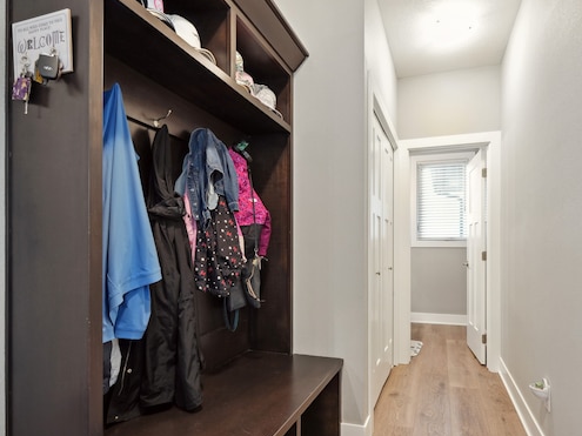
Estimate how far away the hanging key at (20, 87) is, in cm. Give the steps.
Edges: (23, 54), (27, 114)
Physical size ≈ 14.3 cm
Size in the image = sqrt((27 - 23)^2 + (114 - 54)^2) = 60 px
Focal length ≈ 340 px
Depth = focal length * physical size / size in the image = 340 * 14.3 / 60 = 81.0 cm
